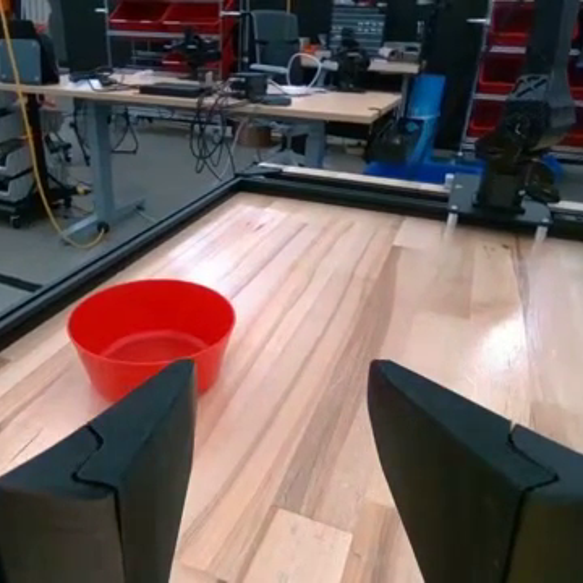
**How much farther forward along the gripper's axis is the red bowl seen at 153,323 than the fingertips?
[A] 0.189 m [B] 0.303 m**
[B]

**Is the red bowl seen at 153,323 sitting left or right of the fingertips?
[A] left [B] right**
[A]

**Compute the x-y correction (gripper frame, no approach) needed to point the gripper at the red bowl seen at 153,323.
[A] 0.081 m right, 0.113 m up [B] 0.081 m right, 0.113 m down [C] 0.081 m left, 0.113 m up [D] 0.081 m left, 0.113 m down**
[D]

